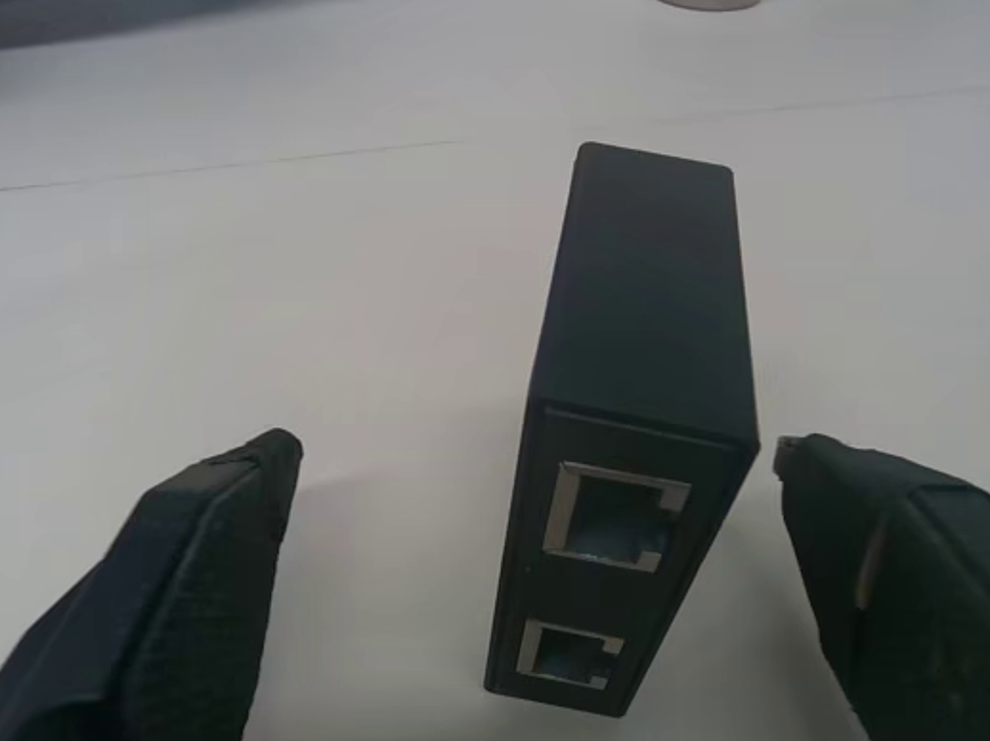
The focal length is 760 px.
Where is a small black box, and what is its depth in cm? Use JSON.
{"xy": [629, 451], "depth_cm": 7.5}
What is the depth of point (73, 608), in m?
0.061
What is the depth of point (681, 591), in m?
0.087
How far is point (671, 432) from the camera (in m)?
0.071
